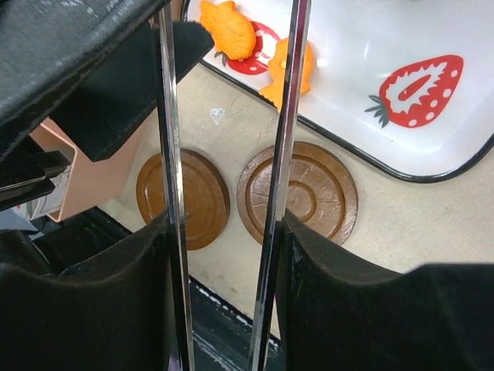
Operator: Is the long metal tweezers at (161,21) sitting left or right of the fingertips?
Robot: Relative to my fingers, the long metal tweezers at (161,21) is on my left.
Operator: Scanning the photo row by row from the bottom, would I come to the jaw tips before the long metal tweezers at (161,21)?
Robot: Yes.
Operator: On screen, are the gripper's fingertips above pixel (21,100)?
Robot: No.
